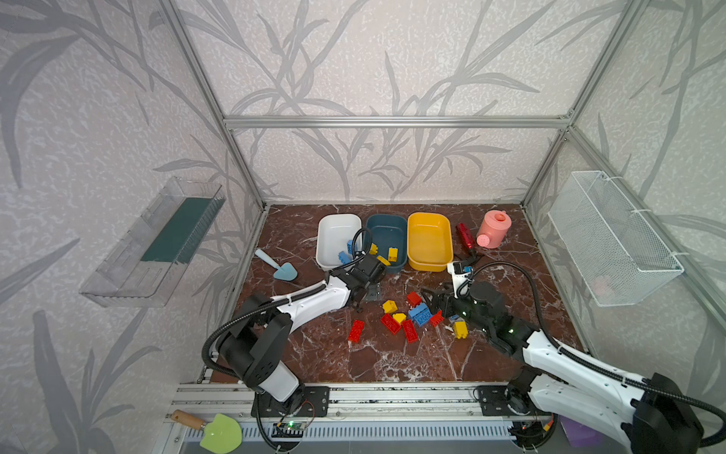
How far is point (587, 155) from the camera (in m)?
0.881
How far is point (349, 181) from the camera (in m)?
1.187
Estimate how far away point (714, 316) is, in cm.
54.3
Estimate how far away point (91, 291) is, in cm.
53.9
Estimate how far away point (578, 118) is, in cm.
93.4
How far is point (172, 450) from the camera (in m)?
0.690
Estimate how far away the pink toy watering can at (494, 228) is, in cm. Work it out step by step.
Physical size ≈ 9.9 cm
Edges: (480, 225), (507, 232)
Size in pixels = √((507 - 480)² + (232 - 225)²) = 28 px
Focal length ≈ 280 px
Depth = focal length × physical size / size in pixels = 280 × 9.9 / 28 = 99.0 cm
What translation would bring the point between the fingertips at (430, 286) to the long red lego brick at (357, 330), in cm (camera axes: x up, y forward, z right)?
-14.8, 5.9, -21.7
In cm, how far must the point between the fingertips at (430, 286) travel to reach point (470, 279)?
14.3
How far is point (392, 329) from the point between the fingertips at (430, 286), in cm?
18.8
